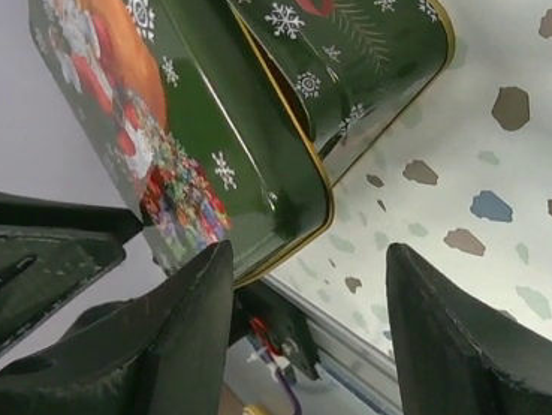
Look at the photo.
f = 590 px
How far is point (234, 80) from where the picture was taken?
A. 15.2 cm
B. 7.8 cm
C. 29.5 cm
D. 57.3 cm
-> A. 15.2 cm
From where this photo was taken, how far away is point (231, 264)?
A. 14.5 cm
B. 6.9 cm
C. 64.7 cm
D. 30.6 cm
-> A. 14.5 cm
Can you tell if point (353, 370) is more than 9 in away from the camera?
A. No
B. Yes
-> B. Yes
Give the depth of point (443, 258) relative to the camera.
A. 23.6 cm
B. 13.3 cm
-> A. 23.6 cm
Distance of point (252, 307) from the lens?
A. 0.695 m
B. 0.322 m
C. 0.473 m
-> C. 0.473 m
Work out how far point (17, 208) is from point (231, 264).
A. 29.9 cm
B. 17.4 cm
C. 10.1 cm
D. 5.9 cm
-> B. 17.4 cm
